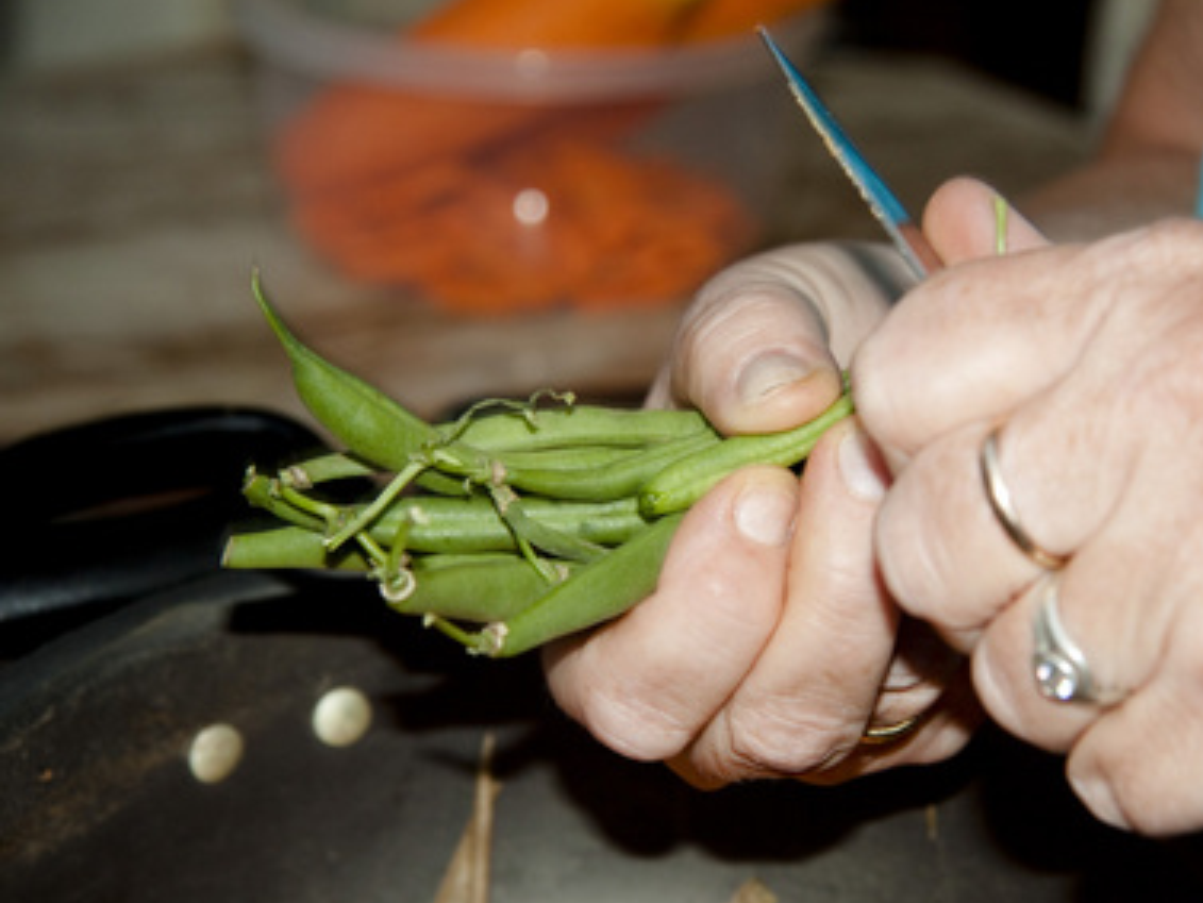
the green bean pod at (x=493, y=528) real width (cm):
0.8
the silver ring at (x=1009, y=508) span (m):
0.019
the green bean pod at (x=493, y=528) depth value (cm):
34.2
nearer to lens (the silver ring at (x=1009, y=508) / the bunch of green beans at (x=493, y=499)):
silver ring
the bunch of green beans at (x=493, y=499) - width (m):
0.039
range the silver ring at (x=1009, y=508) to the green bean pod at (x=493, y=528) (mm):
93
